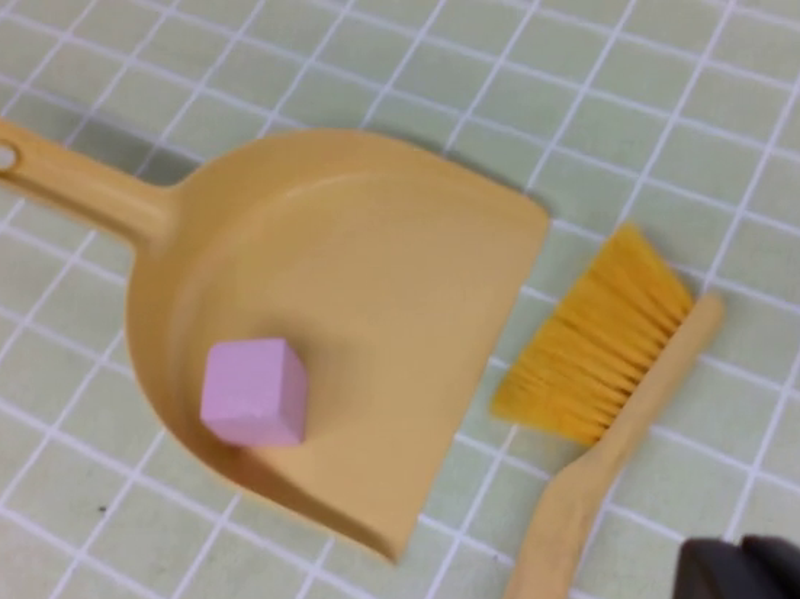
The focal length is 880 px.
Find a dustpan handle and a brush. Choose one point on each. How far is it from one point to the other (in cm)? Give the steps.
Dustpan handle: pixel (118, 203), depth ≈ 40.0 cm
Brush: pixel (604, 363), depth ≈ 38.1 cm
Difference across the image ≈ 22.7 cm
Depth difference = 40.0 − 38.1 = 1.9 cm
Distance = √(difference across the image² + depth difference²) = √(22.7² + 1.9²) = 22.8 cm
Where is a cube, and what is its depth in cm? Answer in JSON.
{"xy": [253, 399], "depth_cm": 35.6}
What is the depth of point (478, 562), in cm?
36.9
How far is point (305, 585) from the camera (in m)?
0.373
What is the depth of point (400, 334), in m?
0.411
